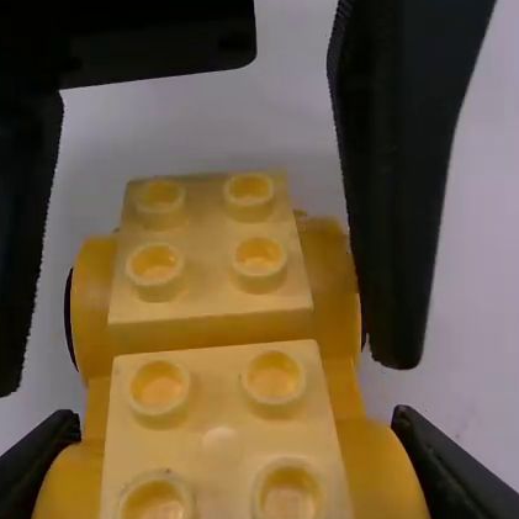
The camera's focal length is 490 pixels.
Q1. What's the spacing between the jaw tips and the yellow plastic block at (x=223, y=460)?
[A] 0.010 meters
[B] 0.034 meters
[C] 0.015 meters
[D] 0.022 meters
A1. [B] 0.034 meters

